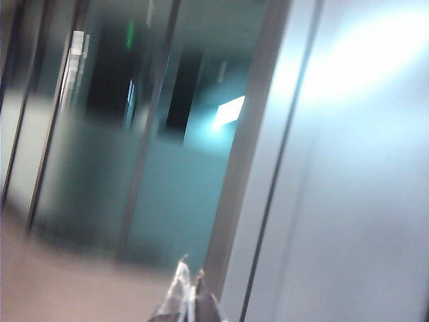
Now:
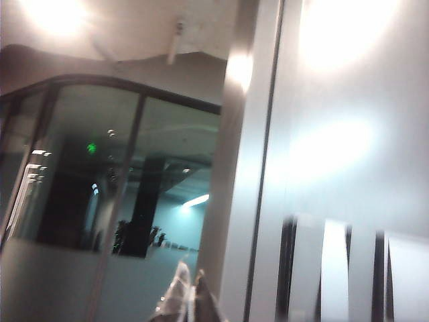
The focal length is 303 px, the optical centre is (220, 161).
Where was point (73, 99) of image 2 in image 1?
out of view
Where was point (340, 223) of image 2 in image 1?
out of view
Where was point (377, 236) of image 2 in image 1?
out of view
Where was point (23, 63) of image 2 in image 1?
out of view
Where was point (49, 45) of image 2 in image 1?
out of view
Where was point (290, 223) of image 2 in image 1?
out of view
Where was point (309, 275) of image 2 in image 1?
out of view
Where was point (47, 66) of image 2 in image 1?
out of view
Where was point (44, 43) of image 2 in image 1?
out of view
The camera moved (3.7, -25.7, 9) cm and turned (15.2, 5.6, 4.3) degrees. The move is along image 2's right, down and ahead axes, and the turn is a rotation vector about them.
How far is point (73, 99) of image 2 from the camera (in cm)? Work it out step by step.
In image 1: out of view, so can't triangulate
Estimated depth ≈ 287.7 cm
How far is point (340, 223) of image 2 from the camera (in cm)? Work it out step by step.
In image 1: out of view, so can't triangulate
Estimated depth ≈ 29.7 cm
